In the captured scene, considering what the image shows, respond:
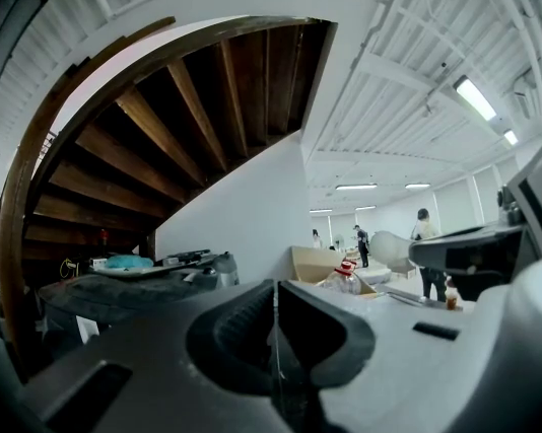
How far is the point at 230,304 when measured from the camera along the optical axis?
75mm

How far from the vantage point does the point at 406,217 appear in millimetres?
4423

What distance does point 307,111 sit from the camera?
136.4cm

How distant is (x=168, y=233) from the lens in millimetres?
1479

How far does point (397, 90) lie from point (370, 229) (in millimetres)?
4541

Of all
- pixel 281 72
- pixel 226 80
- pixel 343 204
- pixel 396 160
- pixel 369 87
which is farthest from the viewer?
pixel 343 204

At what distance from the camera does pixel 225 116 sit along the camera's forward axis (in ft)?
3.192

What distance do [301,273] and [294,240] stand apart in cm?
37.9

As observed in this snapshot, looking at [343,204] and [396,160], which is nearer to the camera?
[396,160]

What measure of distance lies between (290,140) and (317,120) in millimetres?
418

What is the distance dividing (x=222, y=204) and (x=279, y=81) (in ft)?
4.093

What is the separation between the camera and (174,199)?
4.333ft

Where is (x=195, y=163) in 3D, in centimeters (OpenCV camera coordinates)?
(-68.4, -46.7, 125.4)

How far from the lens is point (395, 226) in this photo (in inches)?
176.22

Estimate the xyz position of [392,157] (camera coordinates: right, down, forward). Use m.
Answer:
(2.485, -1.175, 2.481)

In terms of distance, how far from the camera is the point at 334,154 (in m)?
2.379

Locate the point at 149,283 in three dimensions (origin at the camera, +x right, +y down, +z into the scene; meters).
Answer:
(-0.349, 0.198, 0.363)

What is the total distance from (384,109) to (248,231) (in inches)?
87.47

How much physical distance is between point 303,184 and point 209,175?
1041 mm

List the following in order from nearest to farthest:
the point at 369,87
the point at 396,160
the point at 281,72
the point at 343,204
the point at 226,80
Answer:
the point at 226,80 → the point at 281,72 → the point at 369,87 → the point at 396,160 → the point at 343,204

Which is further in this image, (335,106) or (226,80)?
(335,106)

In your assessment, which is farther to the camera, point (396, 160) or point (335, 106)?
point (396, 160)

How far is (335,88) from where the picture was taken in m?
0.976
